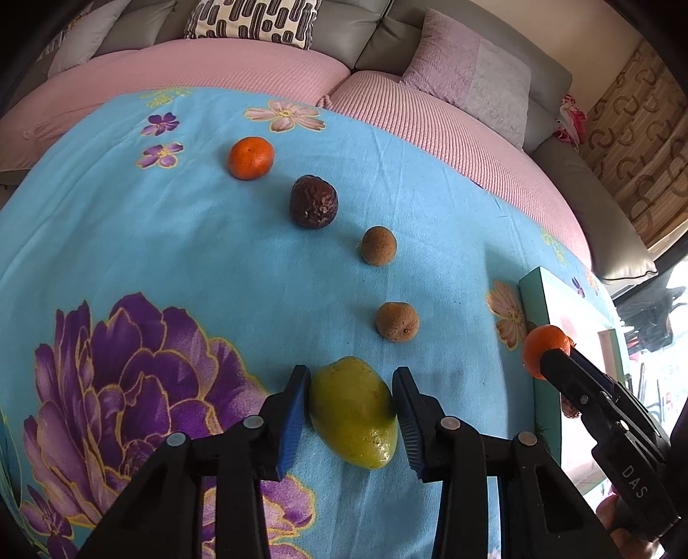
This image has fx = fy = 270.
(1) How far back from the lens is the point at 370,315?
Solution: 6.2 inches
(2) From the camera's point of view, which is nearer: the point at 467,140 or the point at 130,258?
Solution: the point at 130,258
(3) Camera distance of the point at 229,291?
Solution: 5.2 inches
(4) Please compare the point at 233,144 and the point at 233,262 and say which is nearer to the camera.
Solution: the point at 233,262
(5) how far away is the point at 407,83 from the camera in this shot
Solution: 18.5 inches
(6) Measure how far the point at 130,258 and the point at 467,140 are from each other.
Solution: 20.2 inches
